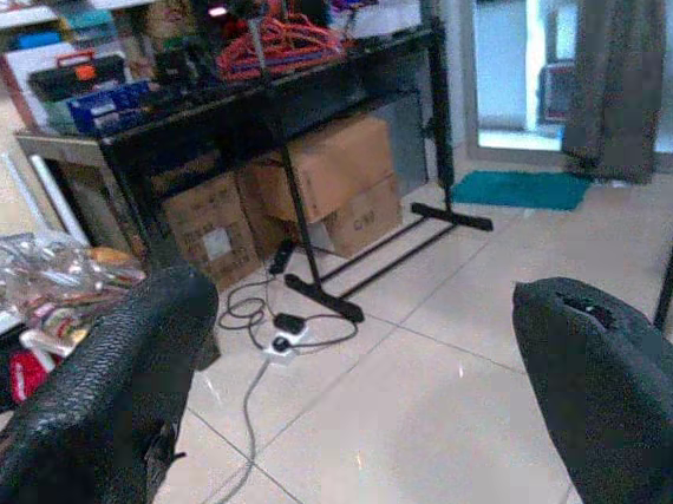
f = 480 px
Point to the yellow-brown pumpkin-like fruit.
The camera can't see the yellow-brown pumpkin-like fruit from here.
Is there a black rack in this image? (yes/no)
Yes.
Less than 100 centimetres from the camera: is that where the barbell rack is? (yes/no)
I don't see any barbell rack in this image.
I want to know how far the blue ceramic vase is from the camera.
I don't see any blue ceramic vase in this image.
